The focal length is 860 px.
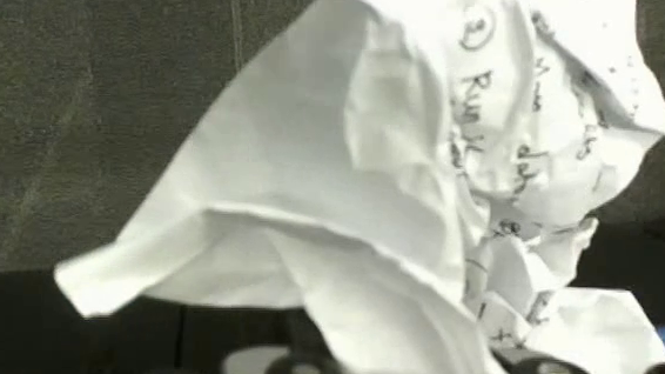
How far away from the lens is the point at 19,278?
35.01 inches

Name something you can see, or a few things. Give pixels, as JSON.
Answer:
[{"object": "crumpled paper", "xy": [417, 187]}]

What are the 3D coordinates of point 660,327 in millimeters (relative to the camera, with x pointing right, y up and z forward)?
(207, -91, 592)

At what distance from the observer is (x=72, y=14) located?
925mm

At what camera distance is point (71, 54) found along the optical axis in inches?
36.63

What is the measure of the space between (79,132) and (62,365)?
0.430 meters

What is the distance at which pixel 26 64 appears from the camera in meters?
0.925

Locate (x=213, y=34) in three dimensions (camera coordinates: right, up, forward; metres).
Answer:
(-0.133, 0.168, 0.949)

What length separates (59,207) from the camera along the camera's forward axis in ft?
3.106

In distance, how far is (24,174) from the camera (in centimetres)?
93.8

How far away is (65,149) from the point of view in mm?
941

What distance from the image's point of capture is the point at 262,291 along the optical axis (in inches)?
6.14
